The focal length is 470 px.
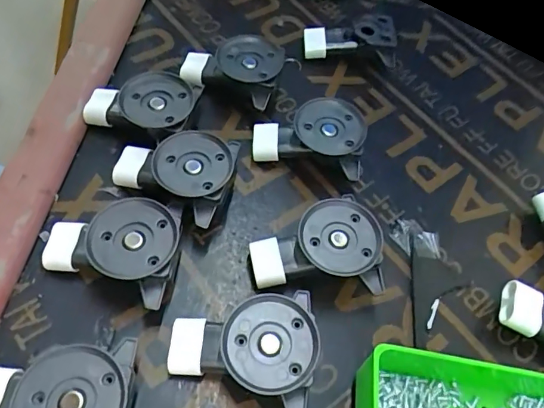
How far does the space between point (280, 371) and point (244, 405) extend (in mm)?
31

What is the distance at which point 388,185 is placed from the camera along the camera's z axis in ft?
0.96

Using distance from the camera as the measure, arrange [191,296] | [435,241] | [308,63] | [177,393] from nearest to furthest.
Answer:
[177,393]
[191,296]
[435,241]
[308,63]

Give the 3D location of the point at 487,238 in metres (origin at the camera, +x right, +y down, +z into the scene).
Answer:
(0.132, 0.021, 0.284)

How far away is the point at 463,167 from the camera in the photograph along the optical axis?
31.2cm

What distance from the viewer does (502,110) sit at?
35.2cm

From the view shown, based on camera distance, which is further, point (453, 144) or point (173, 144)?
point (453, 144)

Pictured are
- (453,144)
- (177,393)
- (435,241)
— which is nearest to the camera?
(177,393)

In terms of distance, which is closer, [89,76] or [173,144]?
[173,144]

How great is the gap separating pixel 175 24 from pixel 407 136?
0.19m

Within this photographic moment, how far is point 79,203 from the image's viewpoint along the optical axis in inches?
10.21

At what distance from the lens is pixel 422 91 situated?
0.36 meters

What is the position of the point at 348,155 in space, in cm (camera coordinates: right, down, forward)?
(4.5, -2.8, 27.1)

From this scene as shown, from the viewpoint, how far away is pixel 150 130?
0.26 m

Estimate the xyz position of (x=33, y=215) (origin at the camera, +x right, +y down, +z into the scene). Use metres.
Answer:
(-0.125, 0.006, 0.244)

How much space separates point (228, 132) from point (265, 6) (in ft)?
0.46

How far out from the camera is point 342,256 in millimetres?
235

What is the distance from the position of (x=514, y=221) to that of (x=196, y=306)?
204 millimetres

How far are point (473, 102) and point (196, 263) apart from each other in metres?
0.24

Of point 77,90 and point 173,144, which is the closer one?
point 173,144

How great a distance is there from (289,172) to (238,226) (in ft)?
0.17

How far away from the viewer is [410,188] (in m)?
0.30

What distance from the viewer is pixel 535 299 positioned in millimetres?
241
